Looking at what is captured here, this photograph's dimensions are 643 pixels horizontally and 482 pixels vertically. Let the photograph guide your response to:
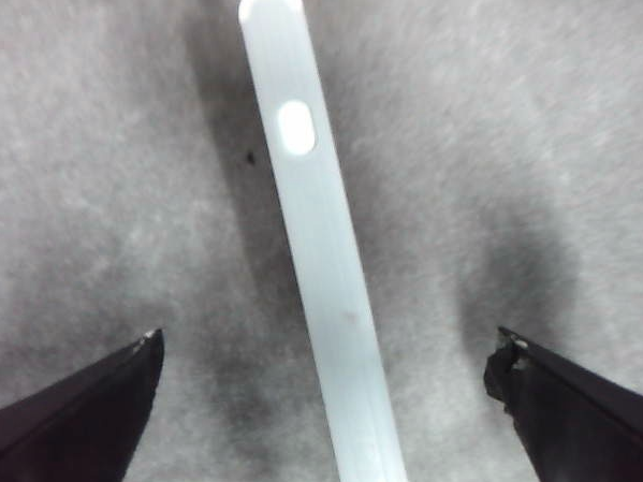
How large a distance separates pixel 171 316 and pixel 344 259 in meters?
0.06

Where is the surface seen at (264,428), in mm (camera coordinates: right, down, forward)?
(-17, 55, 143)

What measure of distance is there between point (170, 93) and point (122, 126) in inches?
0.71

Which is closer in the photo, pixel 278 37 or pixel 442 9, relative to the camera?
pixel 278 37

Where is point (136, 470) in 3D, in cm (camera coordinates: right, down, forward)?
(-5.3, 6.6, 14.0)

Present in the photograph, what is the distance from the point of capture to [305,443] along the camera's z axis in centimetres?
14.3

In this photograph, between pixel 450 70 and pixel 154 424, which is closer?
pixel 154 424

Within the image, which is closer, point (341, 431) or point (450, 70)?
point (341, 431)

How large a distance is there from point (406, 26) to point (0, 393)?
0.17 m

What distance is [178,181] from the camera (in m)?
0.15

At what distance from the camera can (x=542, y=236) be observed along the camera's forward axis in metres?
0.16

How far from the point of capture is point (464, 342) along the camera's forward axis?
0.15 m

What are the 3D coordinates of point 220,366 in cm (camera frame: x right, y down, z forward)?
(-3.0, 3.8, 14.6)

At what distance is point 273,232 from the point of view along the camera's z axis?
15.3cm

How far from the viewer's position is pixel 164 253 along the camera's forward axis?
15.1 centimetres

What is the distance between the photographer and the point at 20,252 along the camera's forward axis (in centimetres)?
14.9

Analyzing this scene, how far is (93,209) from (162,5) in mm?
72

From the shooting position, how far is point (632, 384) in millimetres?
150

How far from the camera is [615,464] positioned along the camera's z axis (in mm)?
86

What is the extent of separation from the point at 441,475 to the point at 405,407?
0.072 ft

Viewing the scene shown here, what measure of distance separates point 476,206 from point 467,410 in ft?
0.21
